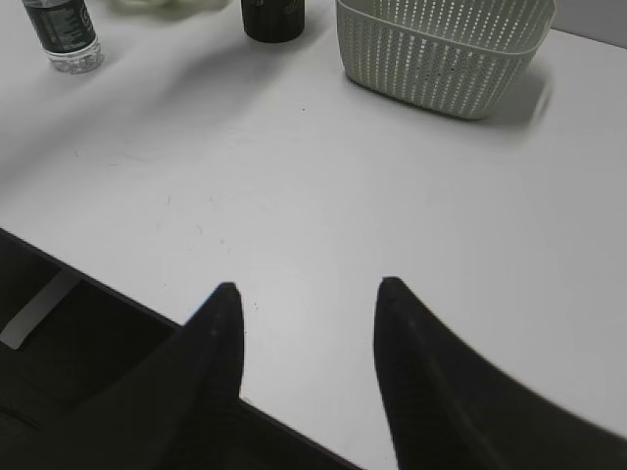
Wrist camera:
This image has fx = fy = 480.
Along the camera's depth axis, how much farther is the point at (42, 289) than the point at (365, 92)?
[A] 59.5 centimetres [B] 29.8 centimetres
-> A
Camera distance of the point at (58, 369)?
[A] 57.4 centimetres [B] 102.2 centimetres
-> B
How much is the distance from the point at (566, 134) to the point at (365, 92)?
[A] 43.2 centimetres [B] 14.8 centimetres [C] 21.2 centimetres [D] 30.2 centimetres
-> C
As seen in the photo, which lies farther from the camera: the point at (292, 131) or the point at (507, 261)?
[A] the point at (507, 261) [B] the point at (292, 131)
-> B
